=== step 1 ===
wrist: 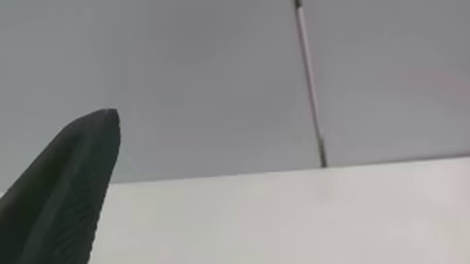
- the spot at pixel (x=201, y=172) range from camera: 490 millimetres
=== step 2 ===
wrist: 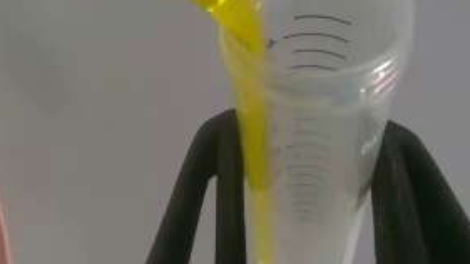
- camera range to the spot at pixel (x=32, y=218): 300 millimetres
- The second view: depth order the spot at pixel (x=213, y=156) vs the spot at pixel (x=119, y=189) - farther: The spot at pixel (x=119, y=189)
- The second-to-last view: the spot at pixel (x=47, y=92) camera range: 427 millimetres
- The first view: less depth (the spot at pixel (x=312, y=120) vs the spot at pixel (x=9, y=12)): The spot at pixel (x=9, y=12)
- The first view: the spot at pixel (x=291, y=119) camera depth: 428 millimetres
